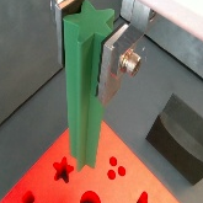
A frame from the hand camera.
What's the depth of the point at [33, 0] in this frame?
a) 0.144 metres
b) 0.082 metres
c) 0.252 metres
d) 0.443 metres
d)
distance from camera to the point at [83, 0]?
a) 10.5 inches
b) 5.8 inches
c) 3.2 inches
b)
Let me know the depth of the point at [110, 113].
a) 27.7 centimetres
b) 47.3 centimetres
b)
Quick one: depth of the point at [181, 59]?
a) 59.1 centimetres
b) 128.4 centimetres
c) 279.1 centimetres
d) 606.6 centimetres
a)
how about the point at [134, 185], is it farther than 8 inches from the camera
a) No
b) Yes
b)
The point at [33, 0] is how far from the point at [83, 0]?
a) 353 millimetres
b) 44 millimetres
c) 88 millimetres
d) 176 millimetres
a)
